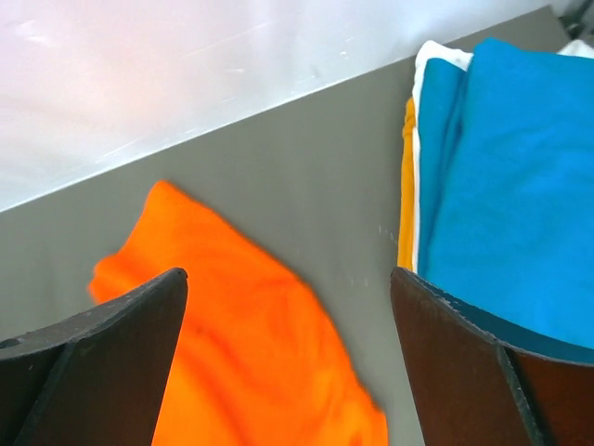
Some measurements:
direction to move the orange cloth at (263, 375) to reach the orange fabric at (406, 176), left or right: right
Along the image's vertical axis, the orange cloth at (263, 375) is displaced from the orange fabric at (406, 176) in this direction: down.
